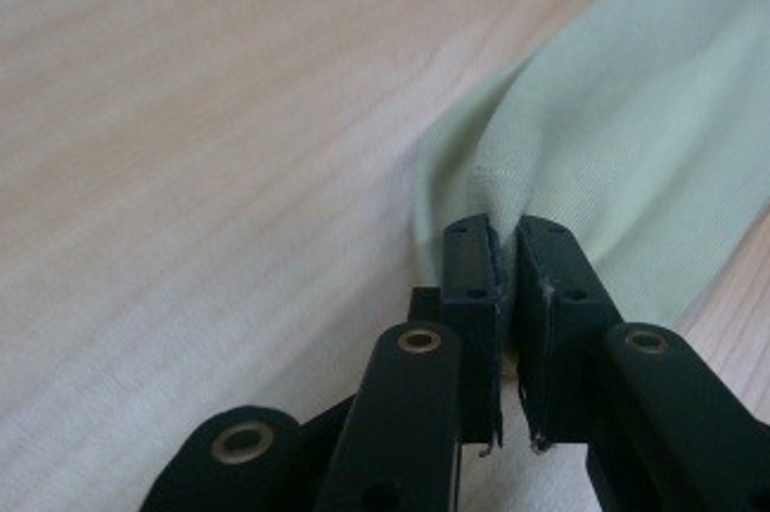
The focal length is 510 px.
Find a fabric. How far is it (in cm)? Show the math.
Location: (638, 136)
Opposite edges: (562, 32), (751, 222)
Apparent size = sqrt((751 - 562)**2 + (222 - 32)**2) = 268 px
Physical size ~ 6.8 cm
Distance from the camera = focal length * physical size / apparent size = 510 * 6.8 / 268 = 12.9 cm
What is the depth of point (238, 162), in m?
0.130
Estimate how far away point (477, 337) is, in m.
0.077
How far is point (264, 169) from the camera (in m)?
0.130
